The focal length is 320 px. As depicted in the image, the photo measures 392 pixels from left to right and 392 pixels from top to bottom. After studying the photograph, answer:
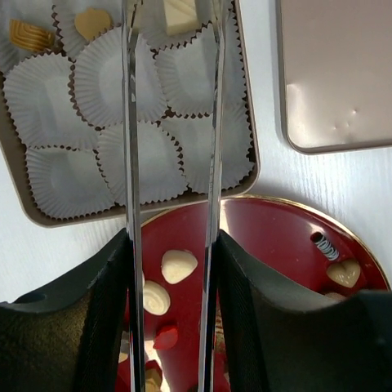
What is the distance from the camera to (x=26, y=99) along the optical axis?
10.12 inches

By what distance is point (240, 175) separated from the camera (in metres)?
0.265

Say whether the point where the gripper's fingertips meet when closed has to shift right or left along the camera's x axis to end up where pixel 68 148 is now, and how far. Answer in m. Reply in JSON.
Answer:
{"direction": "left", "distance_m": 0.093}

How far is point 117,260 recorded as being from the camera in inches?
4.20

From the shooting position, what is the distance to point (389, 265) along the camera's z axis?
1.040 feet

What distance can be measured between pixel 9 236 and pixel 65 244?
5.7cm

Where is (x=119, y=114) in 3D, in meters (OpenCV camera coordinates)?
(-0.063, -0.068, 0.262)

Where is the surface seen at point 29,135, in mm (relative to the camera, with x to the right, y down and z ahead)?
(-138, -50, 257)

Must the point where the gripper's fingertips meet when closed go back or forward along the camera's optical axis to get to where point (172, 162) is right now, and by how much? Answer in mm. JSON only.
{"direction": "forward", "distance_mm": 122}

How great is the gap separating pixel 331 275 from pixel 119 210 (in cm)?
20.8

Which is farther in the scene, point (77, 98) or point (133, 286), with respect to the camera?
point (77, 98)

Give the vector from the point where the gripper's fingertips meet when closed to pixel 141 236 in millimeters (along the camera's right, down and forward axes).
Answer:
(-41, 19, 154)

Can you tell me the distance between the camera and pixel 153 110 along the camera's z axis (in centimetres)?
25.1

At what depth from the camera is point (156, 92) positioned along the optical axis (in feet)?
0.812

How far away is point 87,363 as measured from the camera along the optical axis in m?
0.066

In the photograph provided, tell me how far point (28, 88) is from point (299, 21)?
0.225m

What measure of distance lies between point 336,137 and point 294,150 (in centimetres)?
3.6

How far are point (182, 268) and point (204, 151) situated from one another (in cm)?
10.9

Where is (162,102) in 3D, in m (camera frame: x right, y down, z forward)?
(-0.026, -0.072, 0.247)

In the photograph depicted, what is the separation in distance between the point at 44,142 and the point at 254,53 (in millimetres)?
189

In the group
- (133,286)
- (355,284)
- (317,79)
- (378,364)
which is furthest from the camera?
(355,284)

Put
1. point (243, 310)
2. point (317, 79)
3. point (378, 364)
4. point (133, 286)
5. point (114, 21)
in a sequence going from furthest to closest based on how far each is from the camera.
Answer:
1. point (317, 79)
2. point (114, 21)
3. point (133, 286)
4. point (243, 310)
5. point (378, 364)

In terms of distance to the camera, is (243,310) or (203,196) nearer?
(243,310)

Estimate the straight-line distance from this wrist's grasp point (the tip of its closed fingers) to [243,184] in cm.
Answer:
12.1

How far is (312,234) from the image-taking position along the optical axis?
0.998 ft

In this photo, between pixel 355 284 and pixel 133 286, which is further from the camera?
pixel 355 284

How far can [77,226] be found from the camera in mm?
304
